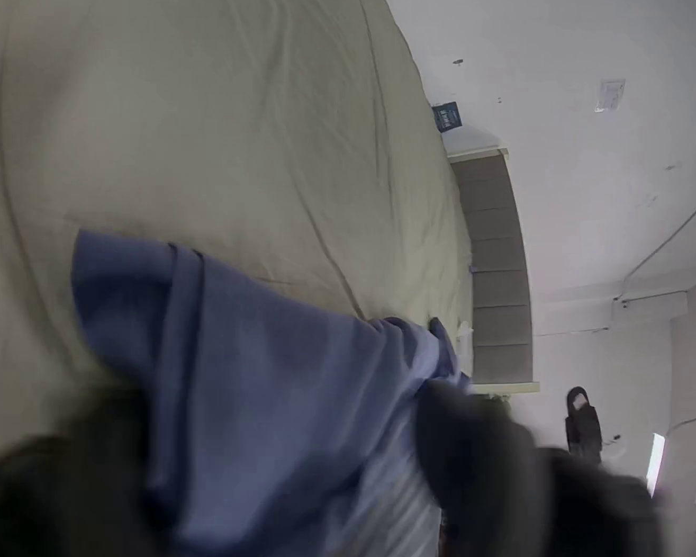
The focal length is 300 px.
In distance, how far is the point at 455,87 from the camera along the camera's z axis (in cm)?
109.7

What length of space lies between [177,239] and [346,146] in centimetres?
18.5

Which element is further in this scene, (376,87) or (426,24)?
(426,24)

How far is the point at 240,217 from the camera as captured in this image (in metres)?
0.13

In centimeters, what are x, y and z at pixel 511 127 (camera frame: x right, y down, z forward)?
(87.1, -74.7, 128.8)

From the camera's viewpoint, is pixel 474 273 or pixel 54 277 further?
pixel 474 273

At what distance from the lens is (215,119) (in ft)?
0.38

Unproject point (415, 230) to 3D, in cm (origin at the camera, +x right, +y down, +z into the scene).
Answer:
(10.4, -7.2, 45.1)

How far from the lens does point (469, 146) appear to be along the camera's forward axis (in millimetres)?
1472

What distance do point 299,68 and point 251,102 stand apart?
75 millimetres

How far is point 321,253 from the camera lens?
0.639 ft

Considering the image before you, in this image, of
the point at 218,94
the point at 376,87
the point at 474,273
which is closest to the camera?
the point at 218,94

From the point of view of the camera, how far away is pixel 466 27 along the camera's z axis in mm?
802

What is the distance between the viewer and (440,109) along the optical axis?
48.69 inches

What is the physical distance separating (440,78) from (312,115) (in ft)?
3.98

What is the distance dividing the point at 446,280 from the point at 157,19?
2.610ft

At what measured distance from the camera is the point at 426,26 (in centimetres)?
81.9

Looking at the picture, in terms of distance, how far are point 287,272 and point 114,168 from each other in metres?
0.10

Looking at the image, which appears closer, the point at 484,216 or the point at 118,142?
the point at 118,142

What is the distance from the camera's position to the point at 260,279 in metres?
0.14

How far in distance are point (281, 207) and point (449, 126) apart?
1.49 metres

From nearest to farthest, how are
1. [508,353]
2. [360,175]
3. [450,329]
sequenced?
[360,175] → [450,329] → [508,353]

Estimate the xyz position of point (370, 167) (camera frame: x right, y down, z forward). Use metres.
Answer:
(0.025, -0.113, 0.293)
